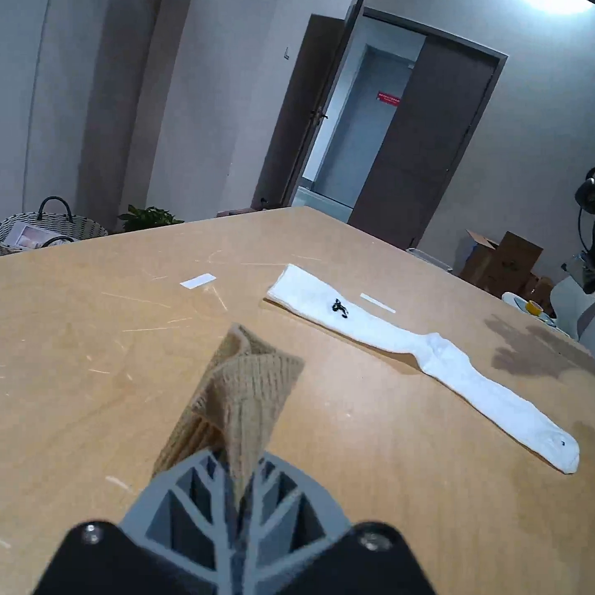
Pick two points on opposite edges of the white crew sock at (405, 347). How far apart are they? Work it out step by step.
Real span ≈ 29.6 cm
Opposite edges: (281, 274), (579, 449)
Apparent span = √((579 − 281)² + (449 − 274)²) = 346 px
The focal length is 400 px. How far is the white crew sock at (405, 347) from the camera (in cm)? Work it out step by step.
Distance = focal length × real span ÷ apparent span = 400 × 29.6 ÷ 346 = 34.2 cm
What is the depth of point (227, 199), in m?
3.427
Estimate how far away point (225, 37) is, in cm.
211.5
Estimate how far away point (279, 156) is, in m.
4.037
